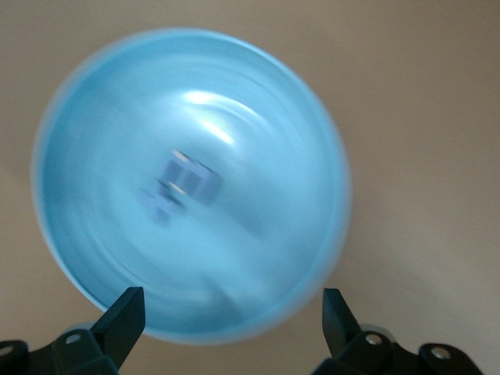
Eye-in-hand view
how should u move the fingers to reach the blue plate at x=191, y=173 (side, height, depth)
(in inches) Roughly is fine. 1 inch to the left, 3 inches up and 2 inches forward in the hand's frame.
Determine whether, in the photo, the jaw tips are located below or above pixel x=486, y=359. In the photo, the jaw tips are above pixel x=486, y=359.
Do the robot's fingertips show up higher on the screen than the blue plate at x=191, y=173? No.
